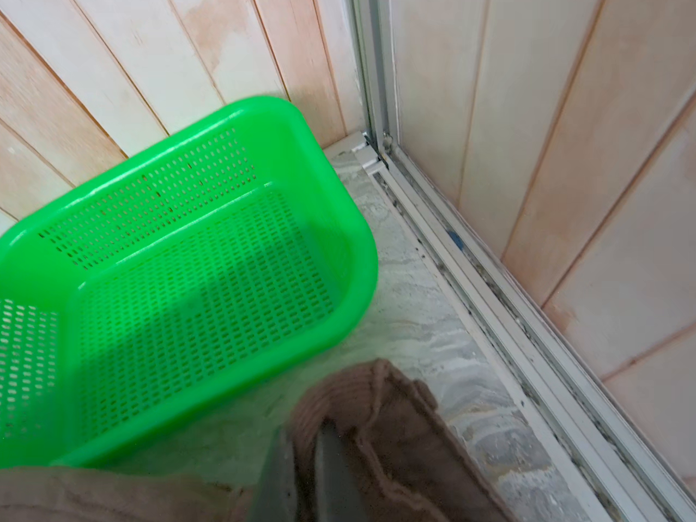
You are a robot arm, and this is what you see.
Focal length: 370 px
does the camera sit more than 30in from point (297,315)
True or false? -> false
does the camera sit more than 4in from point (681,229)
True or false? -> true
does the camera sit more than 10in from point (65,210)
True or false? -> true
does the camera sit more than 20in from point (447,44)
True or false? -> false
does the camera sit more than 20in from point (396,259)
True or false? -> false
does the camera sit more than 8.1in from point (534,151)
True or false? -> true
